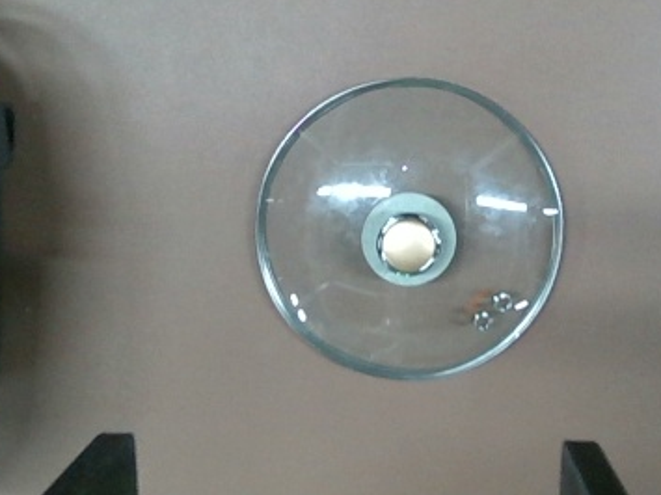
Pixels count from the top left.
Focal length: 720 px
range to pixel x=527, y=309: 56.7 centimeters.
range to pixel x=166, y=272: 60.0 centimeters.
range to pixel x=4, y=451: 64.5 centimeters.
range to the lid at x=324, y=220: 57.6 centimeters.
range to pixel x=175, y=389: 61.6 centimeters.
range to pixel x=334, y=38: 55.0 centimeters.
